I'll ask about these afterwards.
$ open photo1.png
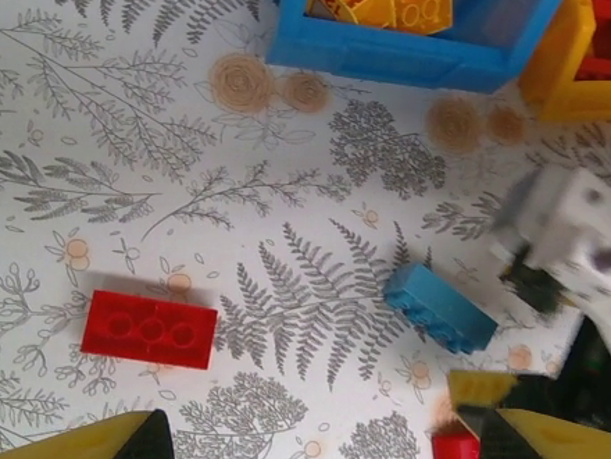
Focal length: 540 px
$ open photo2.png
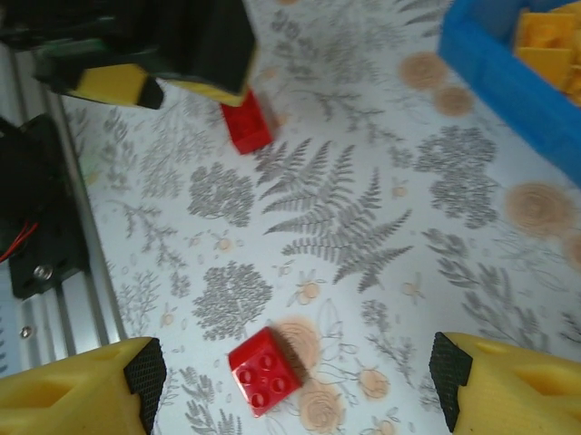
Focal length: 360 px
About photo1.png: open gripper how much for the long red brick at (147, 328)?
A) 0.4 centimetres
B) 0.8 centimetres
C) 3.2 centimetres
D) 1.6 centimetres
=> C
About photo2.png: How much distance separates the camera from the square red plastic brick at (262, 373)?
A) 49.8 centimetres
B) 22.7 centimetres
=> B
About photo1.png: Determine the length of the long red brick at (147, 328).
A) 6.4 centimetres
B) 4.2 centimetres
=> A
